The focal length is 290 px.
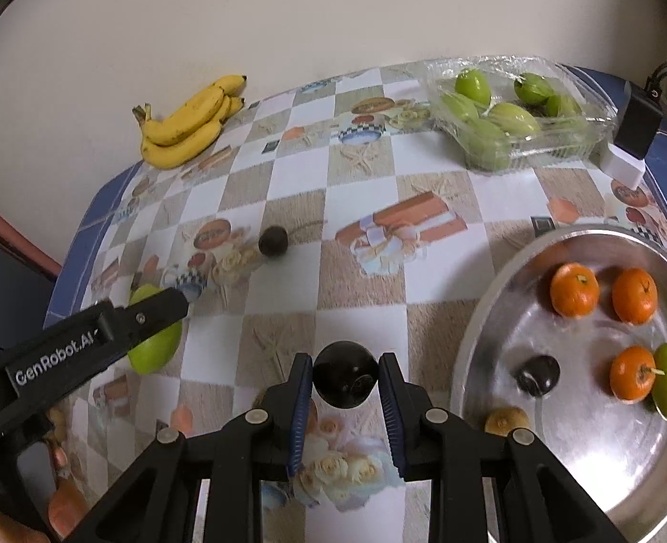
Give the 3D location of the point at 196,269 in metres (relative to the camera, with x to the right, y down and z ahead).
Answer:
(-0.144, -0.003, 0.283)

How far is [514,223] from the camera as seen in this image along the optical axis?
194 millimetres

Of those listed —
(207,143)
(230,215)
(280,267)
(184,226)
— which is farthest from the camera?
(207,143)

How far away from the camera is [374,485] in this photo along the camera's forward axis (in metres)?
0.146

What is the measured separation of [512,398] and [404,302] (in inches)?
3.92

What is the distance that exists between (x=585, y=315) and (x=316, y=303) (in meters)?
0.194

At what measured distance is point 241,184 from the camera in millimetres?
320

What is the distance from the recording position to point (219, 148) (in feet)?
1.289

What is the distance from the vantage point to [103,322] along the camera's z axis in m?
0.076

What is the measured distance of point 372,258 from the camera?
0.726 ft

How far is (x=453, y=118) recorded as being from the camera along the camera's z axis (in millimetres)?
213

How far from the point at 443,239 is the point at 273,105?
352mm

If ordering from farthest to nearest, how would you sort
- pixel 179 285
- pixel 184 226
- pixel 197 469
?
pixel 184 226
pixel 179 285
pixel 197 469

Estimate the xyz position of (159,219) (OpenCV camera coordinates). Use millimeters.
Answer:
(-247, -77, 358)

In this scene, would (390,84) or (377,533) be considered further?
(390,84)

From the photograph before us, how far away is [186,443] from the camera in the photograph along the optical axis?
66 millimetres

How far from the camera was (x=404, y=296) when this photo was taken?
0.655 ft

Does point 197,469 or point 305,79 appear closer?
point 197,469

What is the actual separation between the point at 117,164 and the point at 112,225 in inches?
9.33

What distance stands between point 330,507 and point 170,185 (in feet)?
1.516

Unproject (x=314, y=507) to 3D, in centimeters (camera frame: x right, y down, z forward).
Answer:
(-1.4, 15.7, 14.8)

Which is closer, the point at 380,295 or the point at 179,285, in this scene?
the point at 380,295

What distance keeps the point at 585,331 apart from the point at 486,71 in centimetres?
26.6
